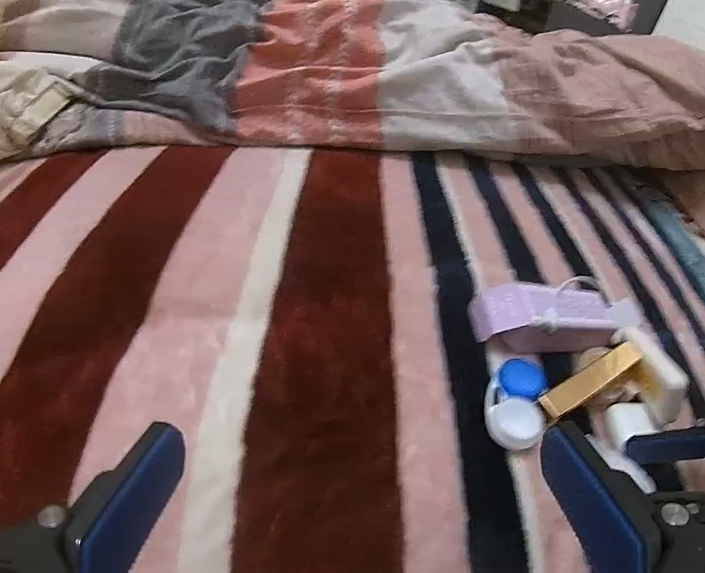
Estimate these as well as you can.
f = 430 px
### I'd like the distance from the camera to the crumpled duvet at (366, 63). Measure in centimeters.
Roughly 42.0 cm.

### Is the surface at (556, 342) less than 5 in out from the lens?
No.

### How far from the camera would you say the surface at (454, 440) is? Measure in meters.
Roughly 0.203 m.

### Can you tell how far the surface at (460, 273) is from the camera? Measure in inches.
Roughly 12.1 in.

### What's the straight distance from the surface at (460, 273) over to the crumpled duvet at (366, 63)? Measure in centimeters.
Roughly 27.0 cm.

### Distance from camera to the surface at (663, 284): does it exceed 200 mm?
Yes.

